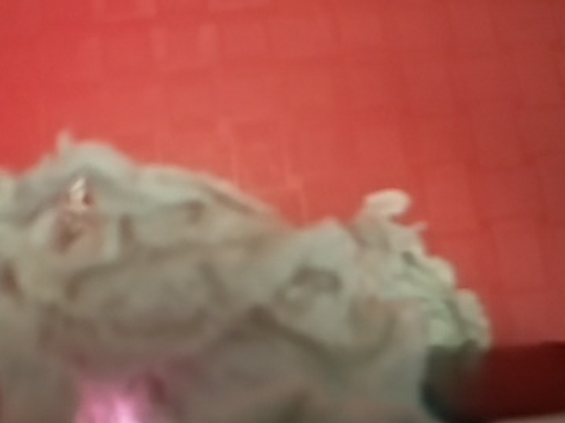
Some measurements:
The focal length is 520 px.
(1) What's the depth of the point at (564, 62) in this frame?
[1] 0.077 m
[2] 0.038 m
Solution: 1
(2) Compute the depth of the point at (524, 109) in camera coordinates.
[1] 0.075 m
[2] 0.040 m
[3] 0.022 m
[4] 0.012 m
Solution: 1
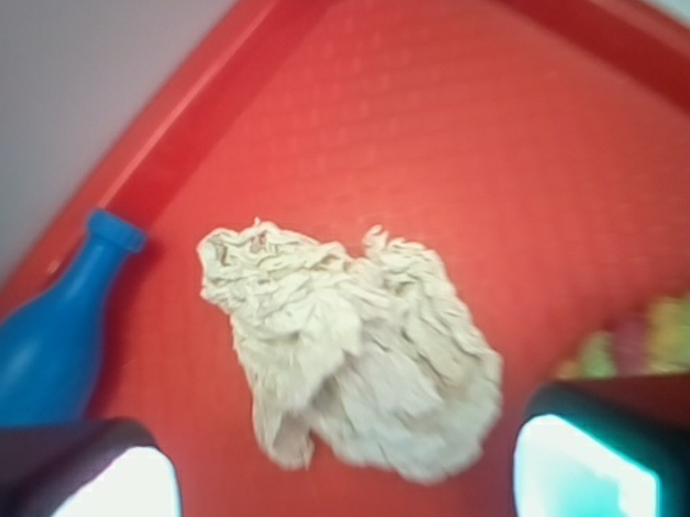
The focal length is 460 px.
(3) What's the depth of the point at (46, 66) in this frame?
[1] 0.178 m
[2] 0.042 m
[3] 0.068 m
[4] 0.110 m
Solution: 4
(4) Compute the depth of the point at (18, 140) in camera coordinates.
[1] 0.115 m
[2] 0.339 m
[3] 0.198 m
Solution: 1
